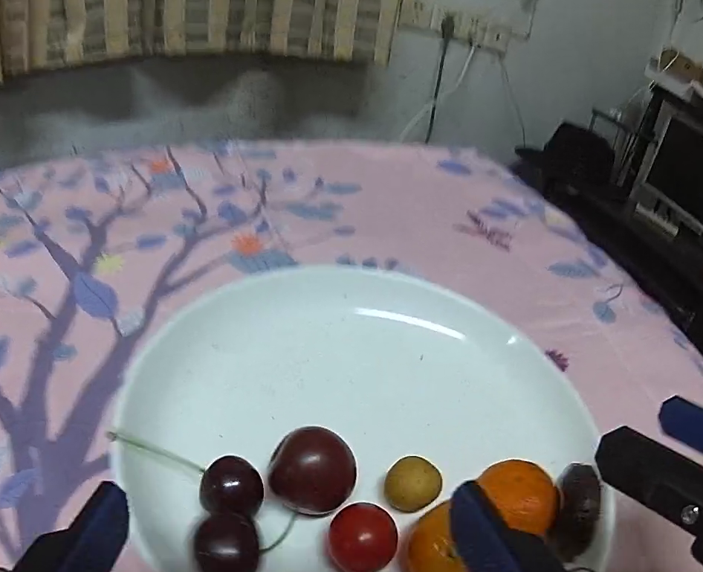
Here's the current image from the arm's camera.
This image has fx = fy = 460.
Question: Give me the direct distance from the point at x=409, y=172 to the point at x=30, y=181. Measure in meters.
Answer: Roughly 0.451 m.

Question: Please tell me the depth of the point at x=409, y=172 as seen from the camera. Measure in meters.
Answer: Roughly 0.570 m.

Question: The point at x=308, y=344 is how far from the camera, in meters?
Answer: Roughly 0.276 m.

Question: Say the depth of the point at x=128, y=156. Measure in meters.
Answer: Roughly 0.469 m.

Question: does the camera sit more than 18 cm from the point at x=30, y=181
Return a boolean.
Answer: True

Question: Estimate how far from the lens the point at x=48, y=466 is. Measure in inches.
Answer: Roughly 6.8 in.

